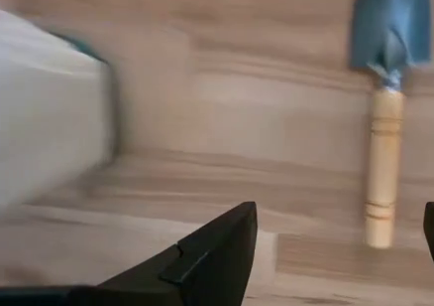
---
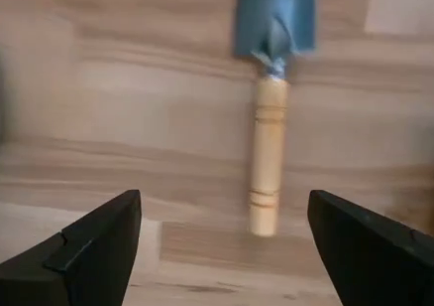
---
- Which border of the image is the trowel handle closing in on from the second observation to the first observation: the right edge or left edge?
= right edge
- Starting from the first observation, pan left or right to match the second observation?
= right
